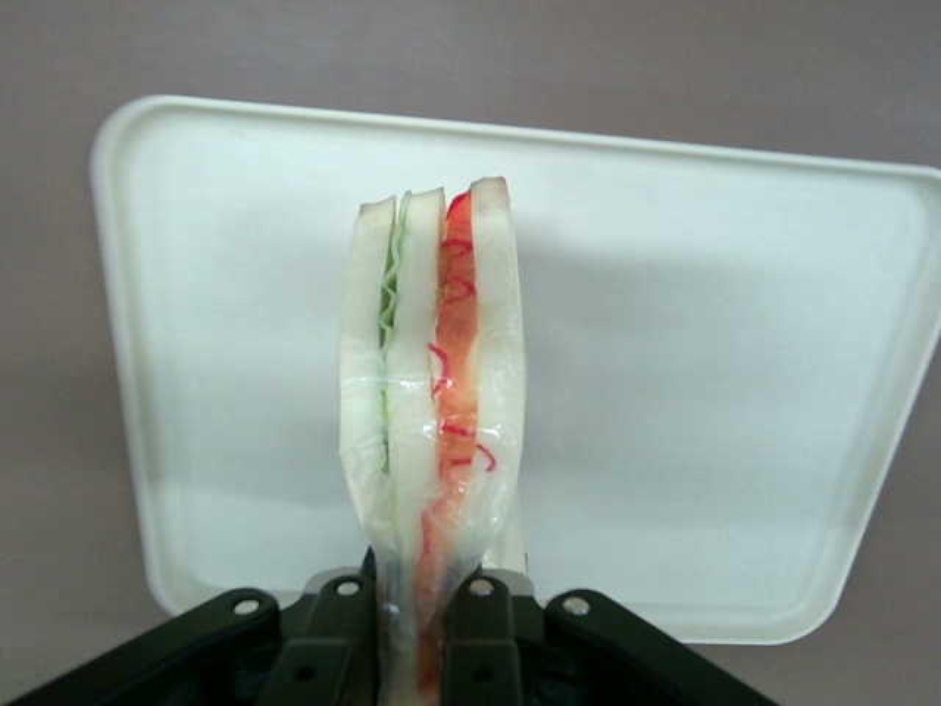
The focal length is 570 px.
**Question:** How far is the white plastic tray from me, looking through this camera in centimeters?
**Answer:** 27.7 cm

